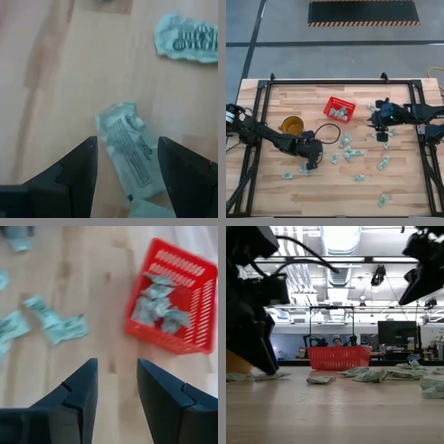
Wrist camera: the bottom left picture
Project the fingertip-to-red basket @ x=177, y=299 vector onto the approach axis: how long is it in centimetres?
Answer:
22.8 centimeters
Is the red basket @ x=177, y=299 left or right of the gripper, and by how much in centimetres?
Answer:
11.0 centimeters right
